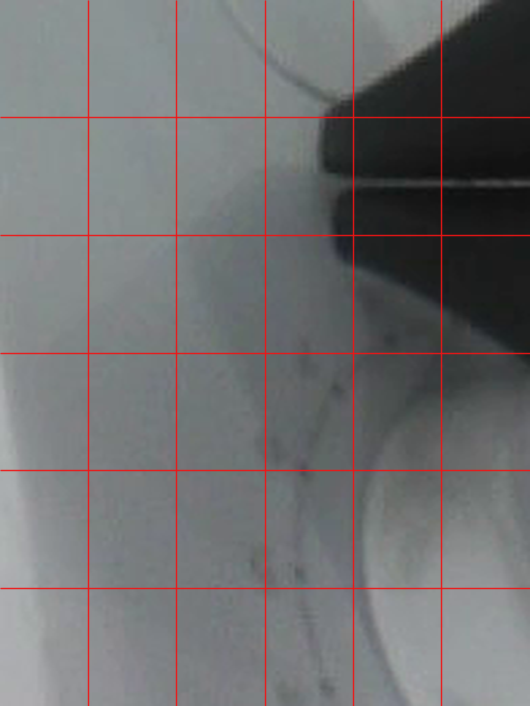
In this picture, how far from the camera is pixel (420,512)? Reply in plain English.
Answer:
The camera is separated from pixel (420,512) by 0.106m.
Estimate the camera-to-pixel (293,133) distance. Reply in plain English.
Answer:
Pixel (293,133) lies at roughly 0.119m from the camera.
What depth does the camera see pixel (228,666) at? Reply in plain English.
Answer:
The camera is separated from pixel (228,666) by 0.100m.
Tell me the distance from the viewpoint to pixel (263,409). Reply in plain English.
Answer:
The camera is separated from pixel (263,409) by 0.108m.
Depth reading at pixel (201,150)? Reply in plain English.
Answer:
The depth of pixel (201,150) is 0.113m.
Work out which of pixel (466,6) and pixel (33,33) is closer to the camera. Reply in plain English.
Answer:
In the depth comparison of pixel (466,6) and pixel (33,33), the closer one is pixel (33,33).
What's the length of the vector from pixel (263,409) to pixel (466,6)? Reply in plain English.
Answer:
From pixel (263,409) to pixel (466,6) it is 0.053m.
